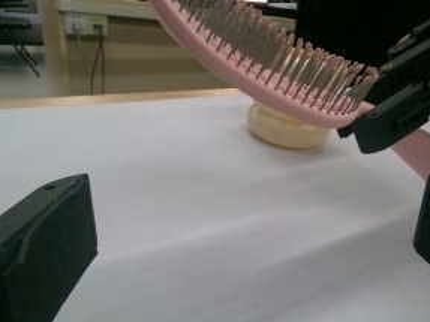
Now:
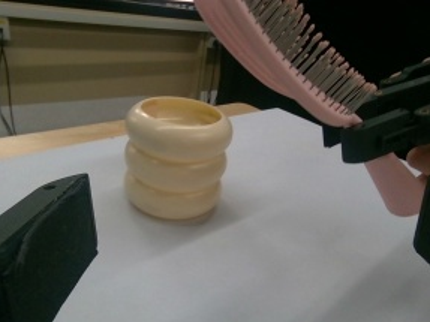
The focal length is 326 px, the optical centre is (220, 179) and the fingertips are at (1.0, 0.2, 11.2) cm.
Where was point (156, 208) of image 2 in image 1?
[278, 135]
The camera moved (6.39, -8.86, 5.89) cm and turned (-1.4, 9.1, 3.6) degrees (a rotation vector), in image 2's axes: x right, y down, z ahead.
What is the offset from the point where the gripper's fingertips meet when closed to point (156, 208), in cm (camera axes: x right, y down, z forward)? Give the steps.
Match in image 1: (278, 135)
Lens distortion: small
Corrected for the turn = (278, 135) rotated by (1.4, -9.1, -3.6) degrees = (223, 126)
Disparity in y = 126 - 208 = -82 px
Pixels from centre = 126 - 179 = -53 px
Depth = (focal length * move down - pixels from centre * move ahead) / disparity = (326 * (-8.86) - (-53) * 5.89) / (-82) = (-2888.36 - (-312.17)) / (-82) = -2576.19 / (-82) = 31.4 cm
Right of the camera = (x - centre x) * depth / focal length = (156 - 220) * 31.4 / 326 = -6.2 cm
Down from the camera = (y - centre y) * depth / focal length = (208 - 179) * 31.4 / 326 = 2.8 cm
Offset = (right, down, depth) - fingertips = (-6.2, 2.8, 31.4) - (1.0, 0.2, 11.2) = (-7.2, 2.6, 20.2) cm
Would closing now pinch that exact spot? no
